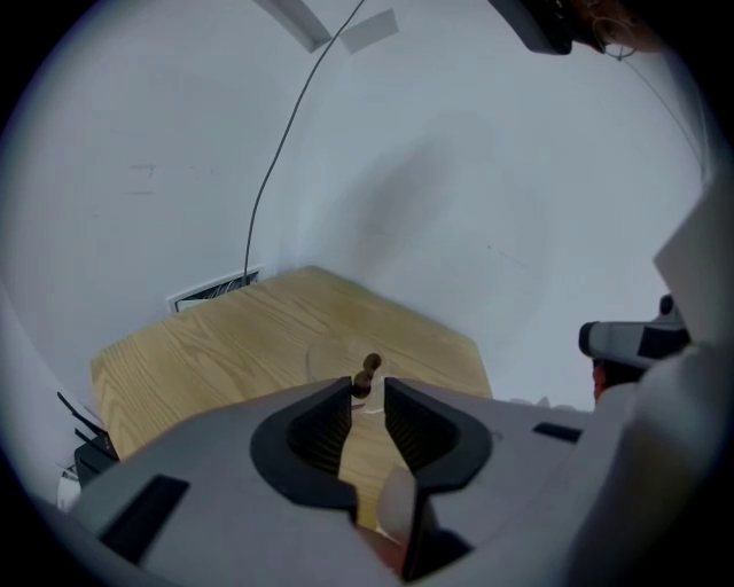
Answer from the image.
Prompt: Estimate the distance between the camera and the point at (465, 365). A rough figure will do.
Response: Its depth is about 37 cm.

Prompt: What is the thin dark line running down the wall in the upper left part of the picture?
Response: It is a thin dark cable hanging down along the wall.

Prompt: How far do you reckon the point at (329, 360) is from the point at (465, 365)? A rough figure will do.
Response: Around 32 cm.

Prompt: Work out whether the point at (280, 225) or the point at (329, 360) is the more distant one.
Response: That's the point at (280, 225).

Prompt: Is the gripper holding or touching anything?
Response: A small brown object appears right at the tips of the gripper's jaws, but it is hard to tell whether they are gripping it.

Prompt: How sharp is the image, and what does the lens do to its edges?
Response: Somewhat soft, with fisheye distortion and dark corners.

